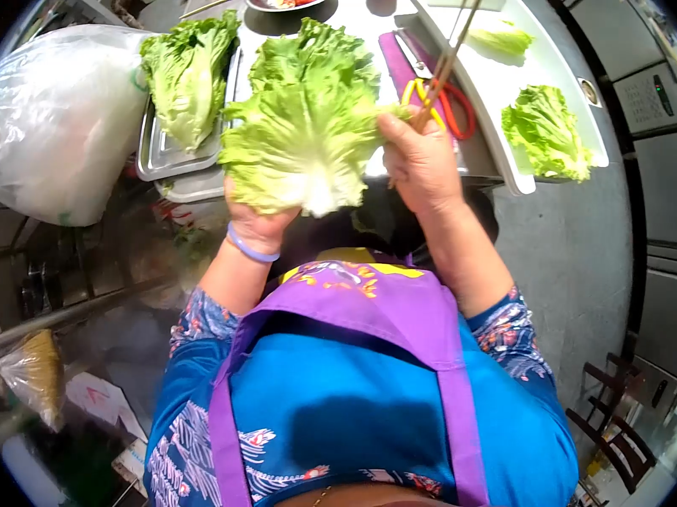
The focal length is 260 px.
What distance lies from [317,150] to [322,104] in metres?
0.048

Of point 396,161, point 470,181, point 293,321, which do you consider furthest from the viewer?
point 470,181

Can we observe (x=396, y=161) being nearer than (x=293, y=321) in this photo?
No

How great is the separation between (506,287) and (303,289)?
0.778 feet

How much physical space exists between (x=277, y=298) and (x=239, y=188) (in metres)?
0.131

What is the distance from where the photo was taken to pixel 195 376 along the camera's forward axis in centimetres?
20.7

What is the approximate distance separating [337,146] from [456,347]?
0.215 m

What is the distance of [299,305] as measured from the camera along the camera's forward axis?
0.606 ft

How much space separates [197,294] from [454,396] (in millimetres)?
298

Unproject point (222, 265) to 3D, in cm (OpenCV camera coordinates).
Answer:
(-13.7, 1.4, 28.5)

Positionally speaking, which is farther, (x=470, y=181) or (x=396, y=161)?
(x=470, y=181)

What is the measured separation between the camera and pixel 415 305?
0.774ft

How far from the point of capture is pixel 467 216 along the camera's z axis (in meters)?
0.244

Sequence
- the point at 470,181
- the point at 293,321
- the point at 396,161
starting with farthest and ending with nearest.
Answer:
the point at 470,181 → the point at 396,161 → the point at 293,321

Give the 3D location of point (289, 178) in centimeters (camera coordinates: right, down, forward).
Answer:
(-5.1, -7.8, 26.2)

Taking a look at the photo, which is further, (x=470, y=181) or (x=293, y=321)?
(x=470, y=181)

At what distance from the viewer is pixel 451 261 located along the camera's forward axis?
0.267 metres

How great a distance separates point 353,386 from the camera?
17.7 centimetres

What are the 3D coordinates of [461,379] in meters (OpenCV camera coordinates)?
(0.095, 0.099, 0.170)

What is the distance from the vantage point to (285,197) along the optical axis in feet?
0.859

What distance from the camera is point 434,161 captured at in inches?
8.56

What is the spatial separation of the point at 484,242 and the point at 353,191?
0.155 metres

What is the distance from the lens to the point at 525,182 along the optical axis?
25.5 centimetres
